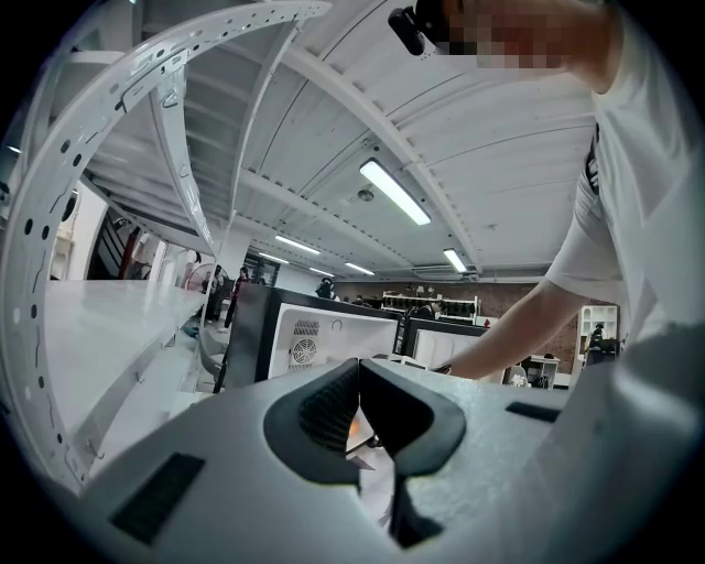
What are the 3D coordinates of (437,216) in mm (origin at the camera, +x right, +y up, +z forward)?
(1338, 1009, 2404)

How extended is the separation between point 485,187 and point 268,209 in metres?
3.819

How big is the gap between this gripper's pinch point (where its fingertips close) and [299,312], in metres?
0.437

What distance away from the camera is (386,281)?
4736mm

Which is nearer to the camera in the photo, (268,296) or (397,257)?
(268,296)

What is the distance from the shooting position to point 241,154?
2.040 feet

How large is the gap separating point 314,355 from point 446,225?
2.905m

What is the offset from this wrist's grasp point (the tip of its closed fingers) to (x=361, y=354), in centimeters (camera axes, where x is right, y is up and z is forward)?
(2.0, -21.5, 45.7)

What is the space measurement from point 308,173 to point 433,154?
1614 millimetres

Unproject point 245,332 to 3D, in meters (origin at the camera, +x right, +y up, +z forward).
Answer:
(-0.225, -0.109, 0.300)

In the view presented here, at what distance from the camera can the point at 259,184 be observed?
2.207 metres

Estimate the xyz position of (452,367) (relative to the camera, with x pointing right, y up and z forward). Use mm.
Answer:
(210, -188, 302)

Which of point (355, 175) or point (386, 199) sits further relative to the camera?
point (386, 199)

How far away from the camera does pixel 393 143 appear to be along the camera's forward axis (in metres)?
1.223

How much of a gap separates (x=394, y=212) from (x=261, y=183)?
219.8 cm

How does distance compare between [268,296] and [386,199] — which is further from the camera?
[386,199]

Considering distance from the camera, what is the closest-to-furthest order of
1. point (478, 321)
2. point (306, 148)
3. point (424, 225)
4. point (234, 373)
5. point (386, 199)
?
point (234, 373) < point (306, 148) < point (386, 199) < point (424, 225) < point (478, 321)

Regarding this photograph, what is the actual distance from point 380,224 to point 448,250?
1347 millimetres

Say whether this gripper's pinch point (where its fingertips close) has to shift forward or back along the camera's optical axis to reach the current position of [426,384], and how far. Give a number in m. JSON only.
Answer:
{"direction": "back", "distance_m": 0.048}

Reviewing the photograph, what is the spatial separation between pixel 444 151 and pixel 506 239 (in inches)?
86.98

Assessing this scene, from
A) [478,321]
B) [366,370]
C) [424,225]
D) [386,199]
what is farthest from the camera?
[478,321]

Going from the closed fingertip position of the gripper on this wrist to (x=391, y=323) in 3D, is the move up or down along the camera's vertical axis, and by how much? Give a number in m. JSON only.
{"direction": "down", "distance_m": 0.087}

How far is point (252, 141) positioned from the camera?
151.6cm

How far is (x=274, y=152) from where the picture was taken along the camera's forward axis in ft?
5.603

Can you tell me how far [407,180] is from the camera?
1857mm

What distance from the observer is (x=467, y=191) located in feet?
5.677

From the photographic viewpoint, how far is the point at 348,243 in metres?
4.165
